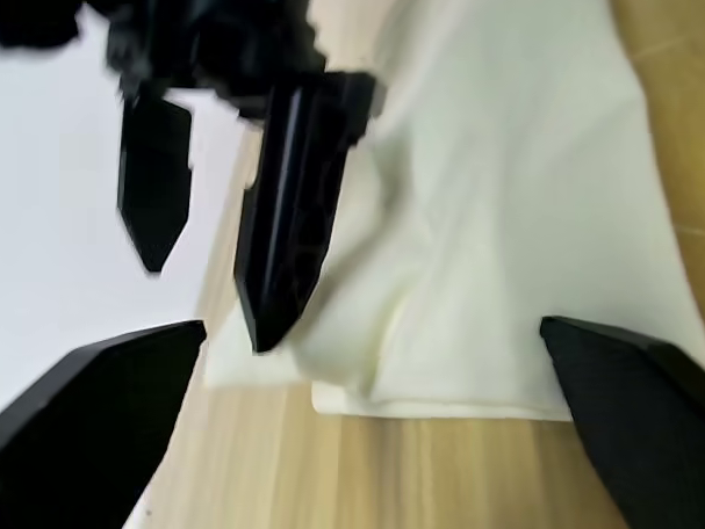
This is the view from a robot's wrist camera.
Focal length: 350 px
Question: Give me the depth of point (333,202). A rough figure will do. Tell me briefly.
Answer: From the lens, point (333,202) is about 0.11 m away.

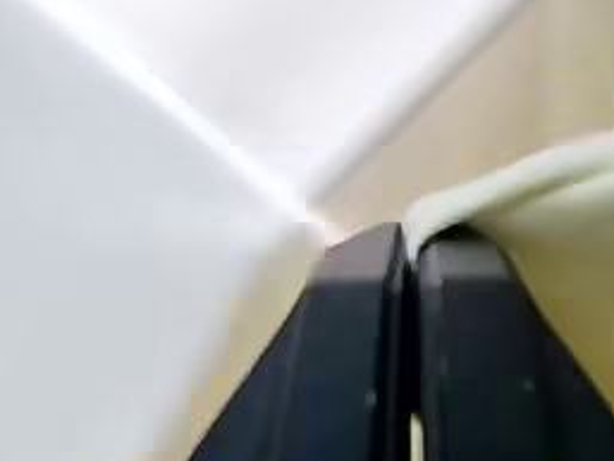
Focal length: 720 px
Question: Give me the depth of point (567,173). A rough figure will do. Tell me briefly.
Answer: From the lens, point (567,173) is about 0.09 m away.

